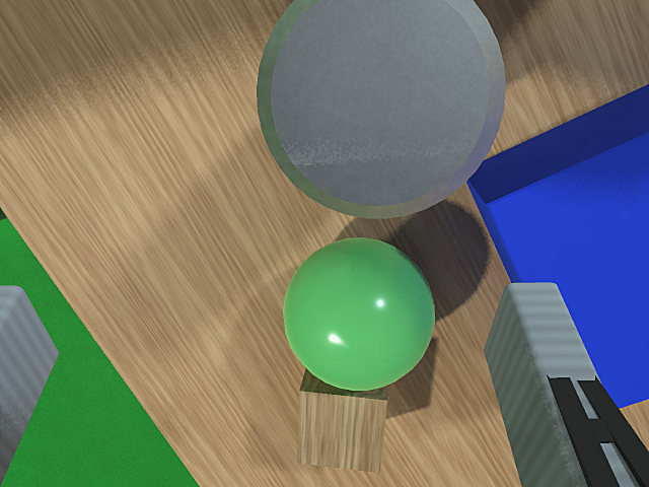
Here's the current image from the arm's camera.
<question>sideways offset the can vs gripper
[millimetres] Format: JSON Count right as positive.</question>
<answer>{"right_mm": 22}</answer>
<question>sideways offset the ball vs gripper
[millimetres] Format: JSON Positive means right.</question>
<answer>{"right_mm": 24}</answer>
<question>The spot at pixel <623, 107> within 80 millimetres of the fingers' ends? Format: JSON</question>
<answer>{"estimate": false}</answer>
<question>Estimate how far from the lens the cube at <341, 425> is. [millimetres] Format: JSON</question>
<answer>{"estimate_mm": 245}</answer>
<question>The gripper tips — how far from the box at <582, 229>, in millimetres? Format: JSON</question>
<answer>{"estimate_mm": 127}</answer>
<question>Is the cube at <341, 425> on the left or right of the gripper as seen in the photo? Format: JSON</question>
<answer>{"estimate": "right"}</answer>
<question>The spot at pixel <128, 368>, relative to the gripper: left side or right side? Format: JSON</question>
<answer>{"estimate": "left"}</answer>
